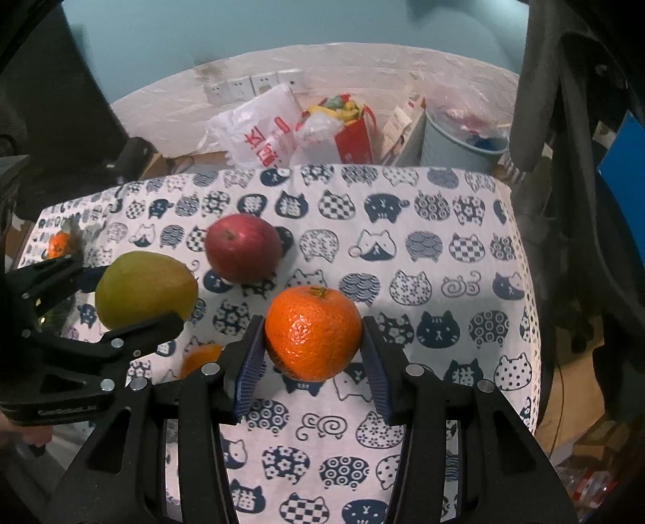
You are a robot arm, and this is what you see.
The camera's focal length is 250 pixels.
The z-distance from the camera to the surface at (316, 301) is 10.4 centimetres.
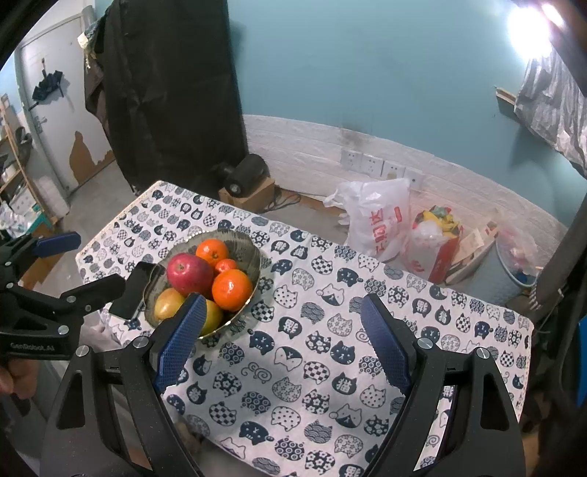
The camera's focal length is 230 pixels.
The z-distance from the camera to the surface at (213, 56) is 65.7 centimetres.
